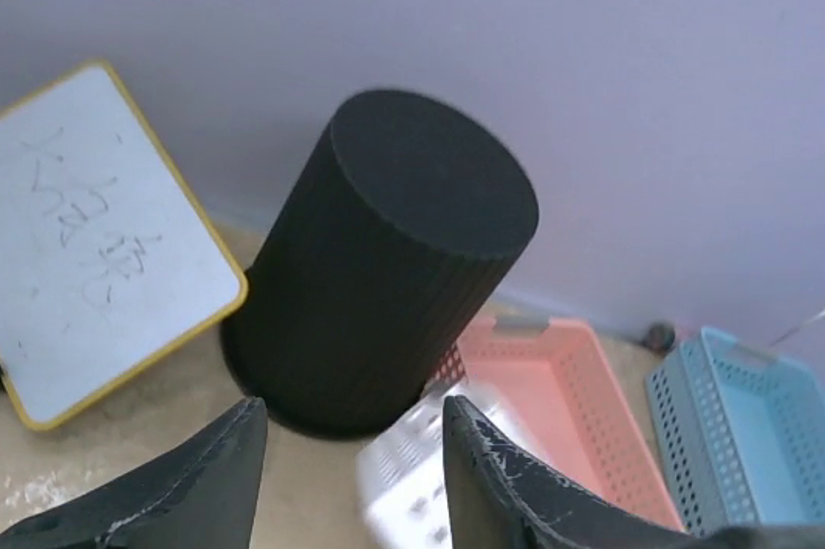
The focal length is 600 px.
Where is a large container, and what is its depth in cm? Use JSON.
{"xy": [407, 217], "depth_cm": 42.4}
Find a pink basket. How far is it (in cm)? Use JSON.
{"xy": [550, 368], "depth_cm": 79.1}
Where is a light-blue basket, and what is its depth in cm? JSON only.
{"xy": [766, 473], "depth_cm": 79.8}
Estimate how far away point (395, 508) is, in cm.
30.1
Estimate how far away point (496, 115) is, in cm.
63.4
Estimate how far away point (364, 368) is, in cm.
52.5
